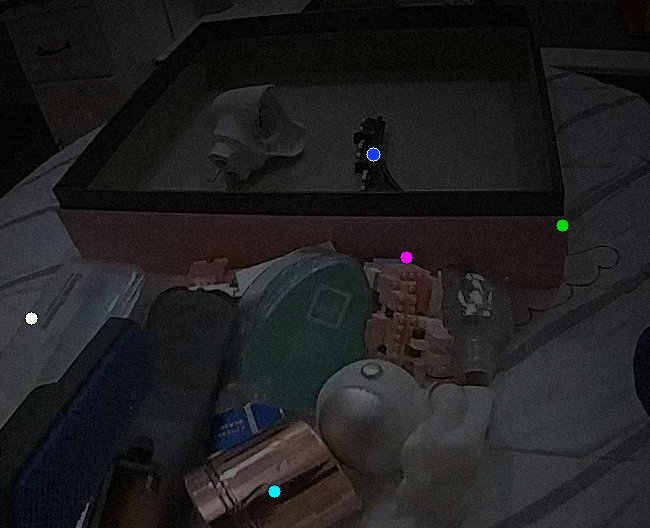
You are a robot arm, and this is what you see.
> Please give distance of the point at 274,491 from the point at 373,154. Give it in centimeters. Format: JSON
{"result_cm": 22.4}
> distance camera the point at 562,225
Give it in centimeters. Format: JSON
{"result_cm": 24.4}
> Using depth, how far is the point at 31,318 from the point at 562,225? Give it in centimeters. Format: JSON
{"result_cm": 26.8}
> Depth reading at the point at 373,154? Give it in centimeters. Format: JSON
{"result_cm": 35.3}
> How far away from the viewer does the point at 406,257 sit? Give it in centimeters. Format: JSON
{"result_cm": 27.6}
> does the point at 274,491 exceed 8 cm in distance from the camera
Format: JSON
{"result": true}
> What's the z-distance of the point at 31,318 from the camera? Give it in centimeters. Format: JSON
{"result_cm": 27.7}
